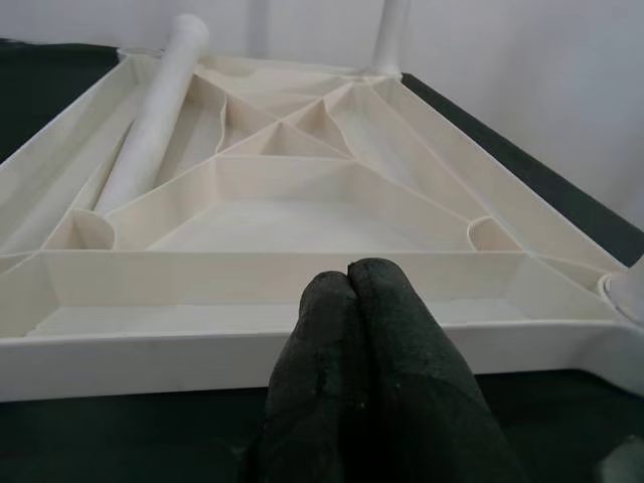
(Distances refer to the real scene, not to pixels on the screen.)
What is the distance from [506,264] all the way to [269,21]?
25.87 inches

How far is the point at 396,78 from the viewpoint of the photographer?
47.7cm

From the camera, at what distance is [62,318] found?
163 millimetres

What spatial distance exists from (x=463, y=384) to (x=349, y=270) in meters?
0.04

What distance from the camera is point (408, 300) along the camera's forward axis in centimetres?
7.4

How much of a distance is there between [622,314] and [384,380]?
0.16 metres

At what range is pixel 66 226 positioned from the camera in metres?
0.17

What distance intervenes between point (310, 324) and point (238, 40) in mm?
733

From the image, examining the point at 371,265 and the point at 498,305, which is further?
the point at 498,305

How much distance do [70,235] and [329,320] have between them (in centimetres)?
15.5

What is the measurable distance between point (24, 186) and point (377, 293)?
21.5 cm

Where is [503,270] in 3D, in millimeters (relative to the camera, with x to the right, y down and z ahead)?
(83, 14, 190)

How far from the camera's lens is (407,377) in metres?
0.06

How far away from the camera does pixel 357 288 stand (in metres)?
0.08

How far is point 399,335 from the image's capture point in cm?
6.5

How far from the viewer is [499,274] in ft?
0.62

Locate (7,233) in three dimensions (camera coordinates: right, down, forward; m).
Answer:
(-0.147, -0.003, 0.189)

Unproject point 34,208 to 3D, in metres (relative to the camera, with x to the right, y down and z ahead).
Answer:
(-0.150, -0.016, 0.211)

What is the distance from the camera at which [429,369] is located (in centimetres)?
6.0
